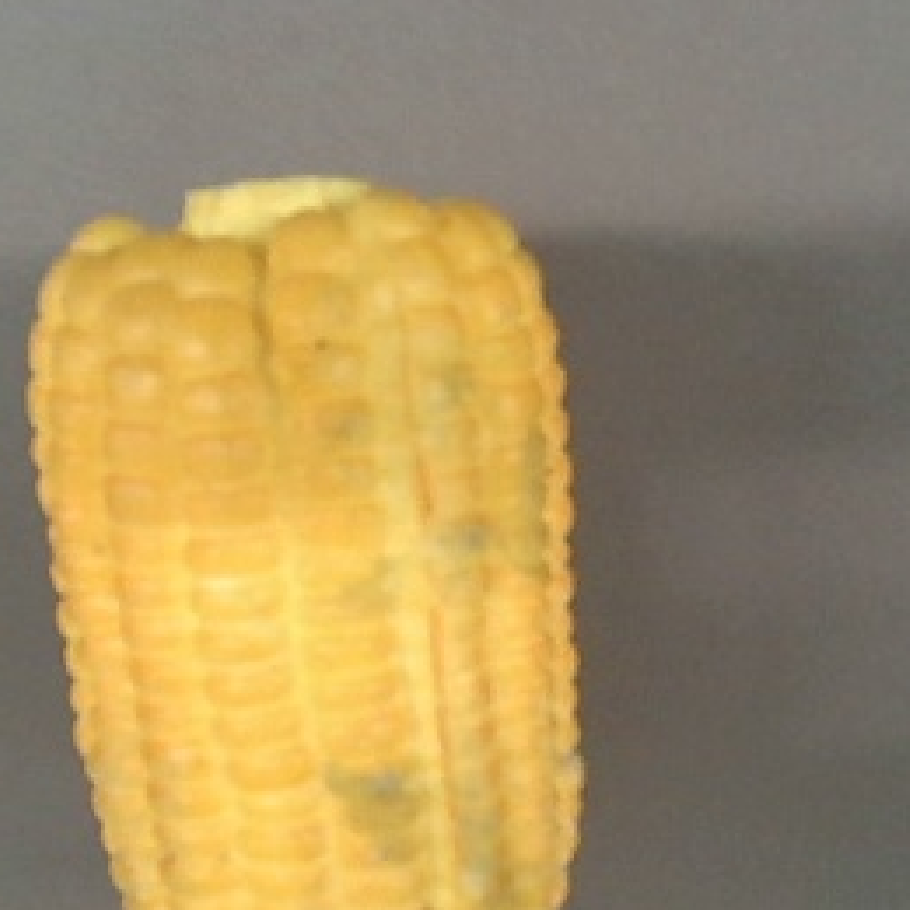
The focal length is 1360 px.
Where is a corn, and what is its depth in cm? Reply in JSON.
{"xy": [299, 421], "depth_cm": 11.1}
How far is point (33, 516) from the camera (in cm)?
19.8
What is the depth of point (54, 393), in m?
0.12
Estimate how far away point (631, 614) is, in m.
0.20
